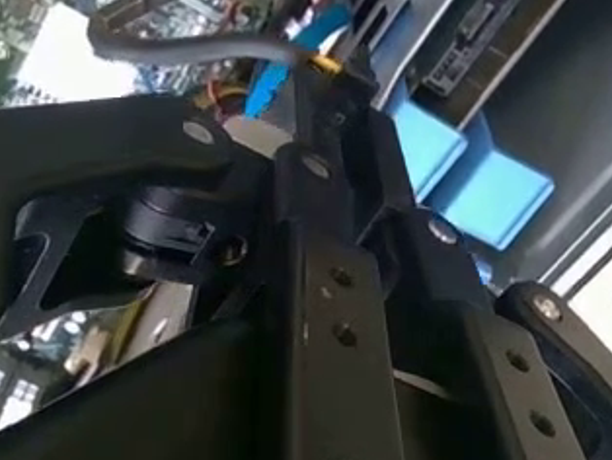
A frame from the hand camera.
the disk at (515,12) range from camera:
0.190 m
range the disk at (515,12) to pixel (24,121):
0.137 m
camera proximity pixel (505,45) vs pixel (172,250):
pixel (172,250)
